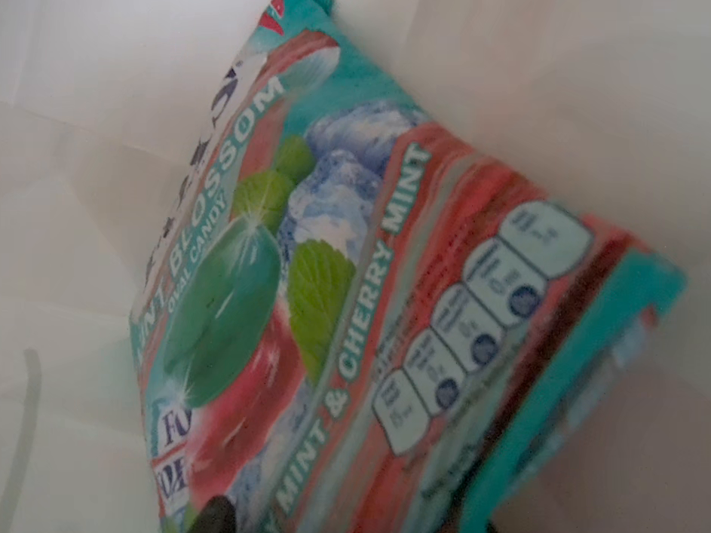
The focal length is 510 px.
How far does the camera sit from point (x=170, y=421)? 12.1 centimetres.
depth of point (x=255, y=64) 13.6 centimetres.
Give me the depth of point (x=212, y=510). 9.1 centimetres.
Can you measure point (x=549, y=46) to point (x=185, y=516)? 12.2 centimetres.
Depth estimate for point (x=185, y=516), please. 10.9 centimetres.
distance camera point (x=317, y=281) 9.8 centimetres.
